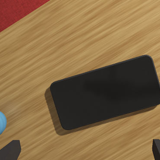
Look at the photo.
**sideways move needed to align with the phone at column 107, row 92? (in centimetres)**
right by 1.4 cm

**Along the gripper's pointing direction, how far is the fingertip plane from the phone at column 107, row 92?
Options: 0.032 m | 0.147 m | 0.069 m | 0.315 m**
0.147 m

